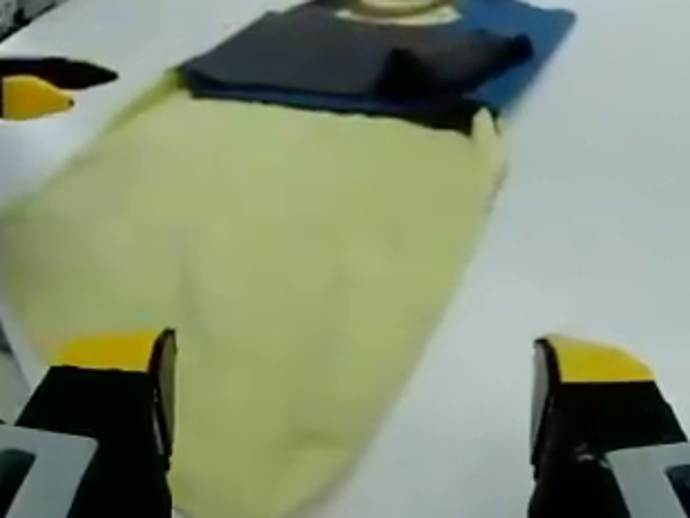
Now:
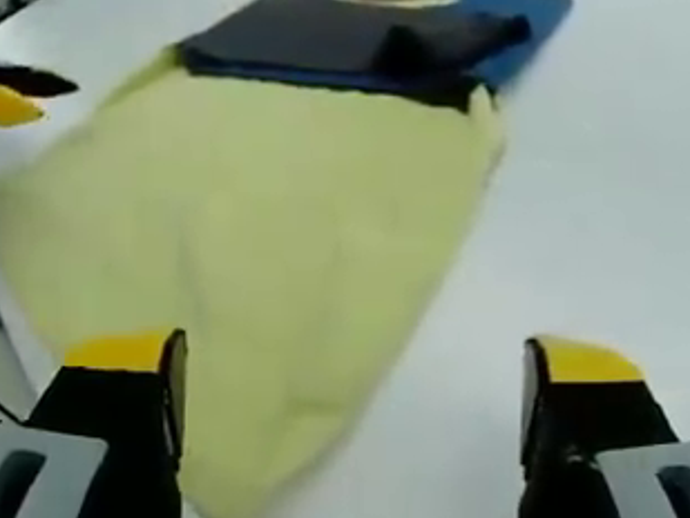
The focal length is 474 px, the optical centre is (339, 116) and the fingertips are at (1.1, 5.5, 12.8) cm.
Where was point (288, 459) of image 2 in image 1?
[293, 491]
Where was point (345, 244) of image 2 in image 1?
[347, 268]
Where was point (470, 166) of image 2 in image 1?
[472, 190]
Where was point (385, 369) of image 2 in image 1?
[389, 400]
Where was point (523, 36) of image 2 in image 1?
[525, 56]
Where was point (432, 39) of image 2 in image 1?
[432, 60]
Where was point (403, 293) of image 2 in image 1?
[406, 320]
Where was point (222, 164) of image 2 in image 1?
[225, 190]
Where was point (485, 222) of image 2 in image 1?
[488, 246]
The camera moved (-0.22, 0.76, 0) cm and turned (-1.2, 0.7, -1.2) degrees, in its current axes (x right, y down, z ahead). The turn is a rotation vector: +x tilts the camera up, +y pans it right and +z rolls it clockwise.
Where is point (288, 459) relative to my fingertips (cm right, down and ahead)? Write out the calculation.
In image 1: (293, 491)
Lens distortion: too large to triangulate
Depth ≈ 11.8 cm
Right of the camera ≈ -1.6 cm
Down from the camera ≈ 10.6 cm
Offset = (right, down, depth) − fingertips = (-1.6, 10.6, 11.8) − (1.1, 5.5, 12.8) = (-2.7, 5.1, -1.0) cm
Between the fingers? no
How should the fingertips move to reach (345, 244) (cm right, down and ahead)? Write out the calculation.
In image 1: (347, 268)
Lens distortion: too large to triangulate
Depth ≈ 19.4 cm
Right of the camera ≈ 0.2 cm
Down from the camera ≈ 5.4 cm
Offset = (right, down, depth) − fingertips = (0.2, 5.4, 19.4) − (1.1, 5.5, 12.8) = (-0.9, -0.1, 6.6) cm
Between the fingers? no
